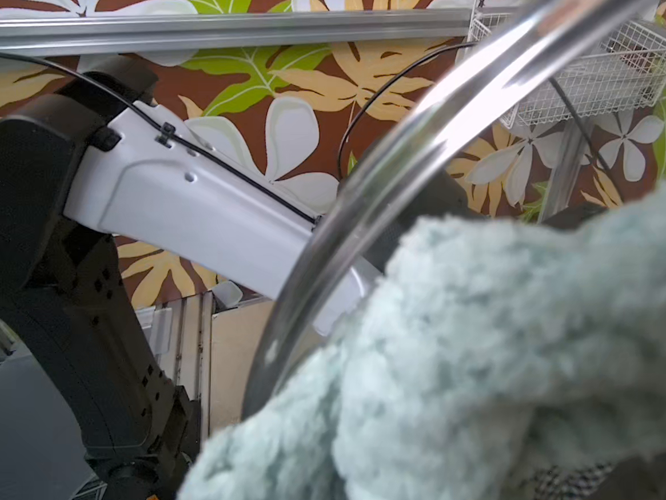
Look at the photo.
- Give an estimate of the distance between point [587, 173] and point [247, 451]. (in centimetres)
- 85.0 centimeters
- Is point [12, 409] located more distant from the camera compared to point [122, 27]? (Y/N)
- Y
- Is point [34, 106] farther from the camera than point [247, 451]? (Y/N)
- Y
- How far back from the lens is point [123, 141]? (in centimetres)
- 20.5 centimeters
